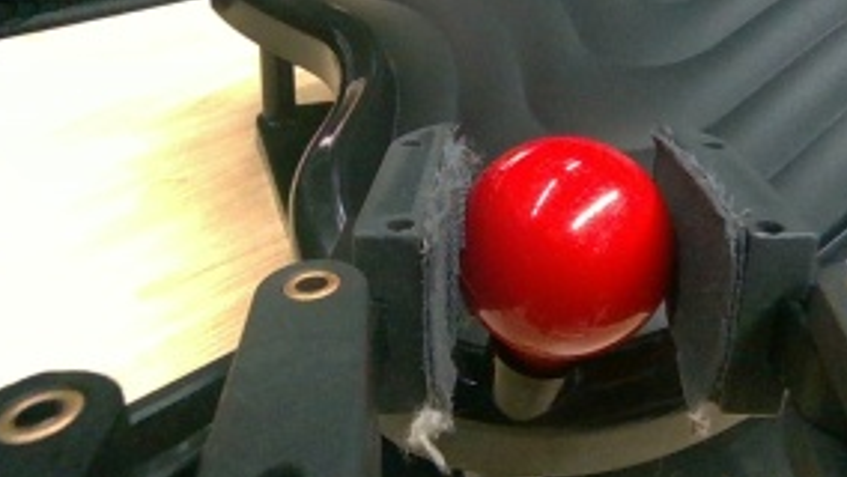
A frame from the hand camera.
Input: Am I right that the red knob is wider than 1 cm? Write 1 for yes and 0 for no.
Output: 1
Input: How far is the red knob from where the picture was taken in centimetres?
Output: 8.2
